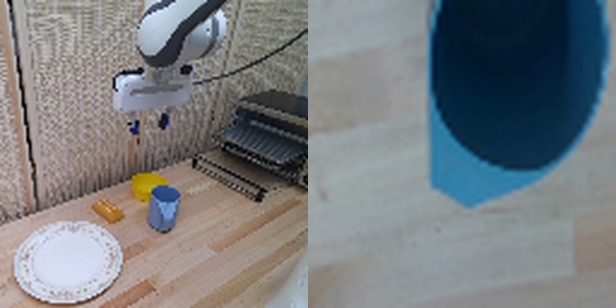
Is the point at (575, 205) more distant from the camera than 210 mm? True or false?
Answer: true
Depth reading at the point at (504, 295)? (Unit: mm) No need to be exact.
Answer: 384 mm
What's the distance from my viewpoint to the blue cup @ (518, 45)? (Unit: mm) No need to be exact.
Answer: 328 mm
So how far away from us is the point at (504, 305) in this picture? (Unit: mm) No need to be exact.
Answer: 387 mm
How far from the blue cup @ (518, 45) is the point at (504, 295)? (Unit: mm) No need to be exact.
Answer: 129 mm
